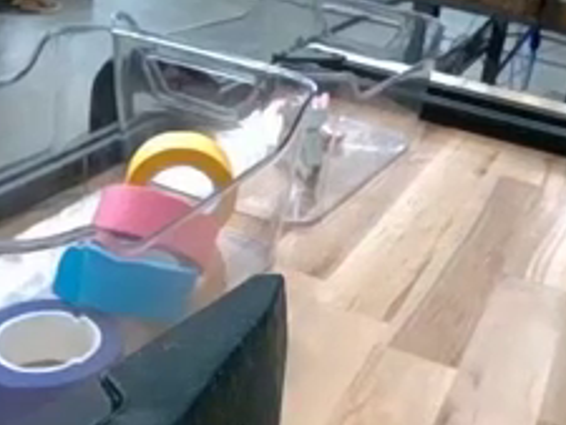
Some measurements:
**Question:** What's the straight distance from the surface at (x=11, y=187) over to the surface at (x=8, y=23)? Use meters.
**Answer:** about 3.962 meters

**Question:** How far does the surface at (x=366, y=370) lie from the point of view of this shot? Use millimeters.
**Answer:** about 402 millimeters

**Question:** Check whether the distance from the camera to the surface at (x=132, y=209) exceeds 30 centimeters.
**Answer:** yep

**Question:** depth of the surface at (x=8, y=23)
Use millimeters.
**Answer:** about 4180 millimeters

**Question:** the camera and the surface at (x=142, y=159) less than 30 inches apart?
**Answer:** yep

